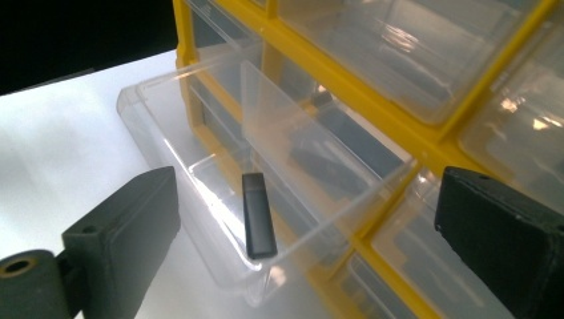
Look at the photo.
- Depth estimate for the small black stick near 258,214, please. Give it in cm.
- 19.1 cm
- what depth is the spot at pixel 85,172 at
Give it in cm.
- 33.9 cm
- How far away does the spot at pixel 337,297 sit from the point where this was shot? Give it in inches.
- 10.2 in
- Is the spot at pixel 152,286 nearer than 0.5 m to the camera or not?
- yep
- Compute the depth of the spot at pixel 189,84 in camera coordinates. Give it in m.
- 0.173 m
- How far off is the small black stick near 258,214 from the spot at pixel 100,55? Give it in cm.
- 143.3 cm
